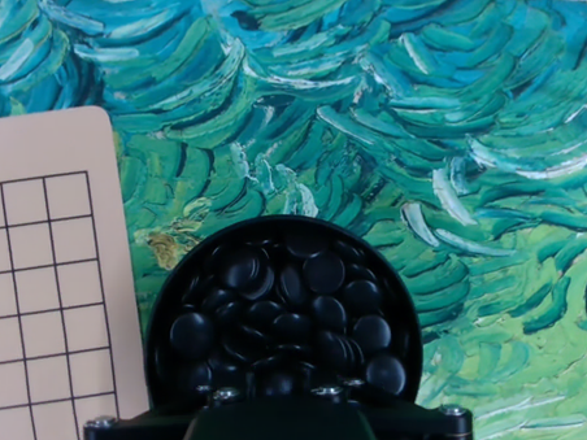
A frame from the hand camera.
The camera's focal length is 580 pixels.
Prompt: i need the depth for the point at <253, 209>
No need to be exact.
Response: approximately 13 in

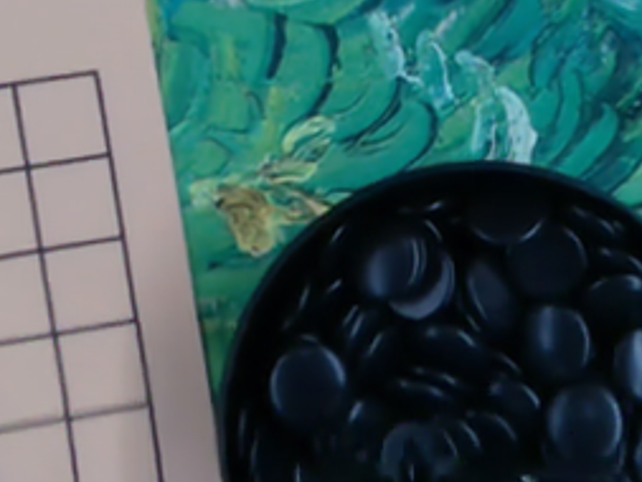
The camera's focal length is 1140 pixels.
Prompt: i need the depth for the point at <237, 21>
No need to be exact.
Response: approximately 13 in

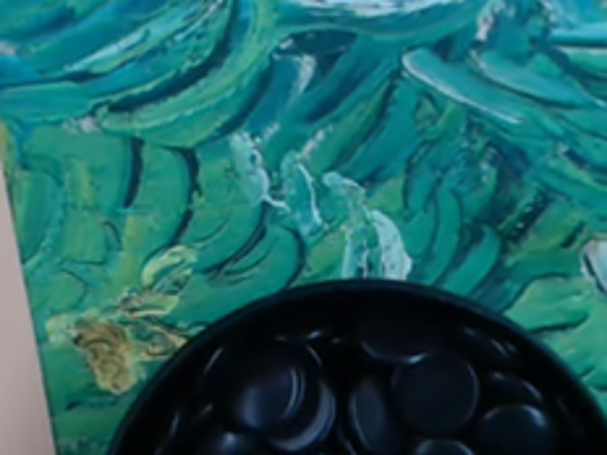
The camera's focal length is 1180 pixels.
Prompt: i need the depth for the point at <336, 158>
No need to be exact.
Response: approximately 13 in

